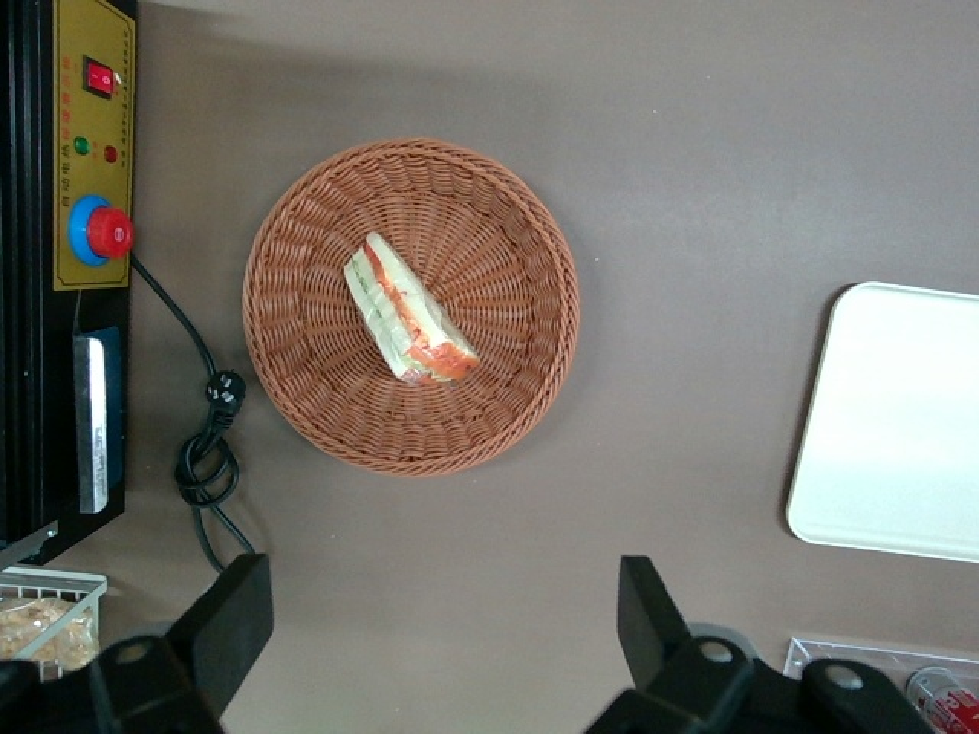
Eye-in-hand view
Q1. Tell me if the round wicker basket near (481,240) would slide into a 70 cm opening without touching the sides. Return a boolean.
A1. true

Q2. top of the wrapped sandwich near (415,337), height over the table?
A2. 12.8 cm

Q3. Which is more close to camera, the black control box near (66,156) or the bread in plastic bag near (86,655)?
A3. the black control box

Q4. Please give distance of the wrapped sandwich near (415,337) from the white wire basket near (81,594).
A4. 46.3 cm

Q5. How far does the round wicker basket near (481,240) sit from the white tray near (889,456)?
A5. 45.7 cm

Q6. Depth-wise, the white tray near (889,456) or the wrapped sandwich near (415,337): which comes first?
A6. the wrapped sandwich

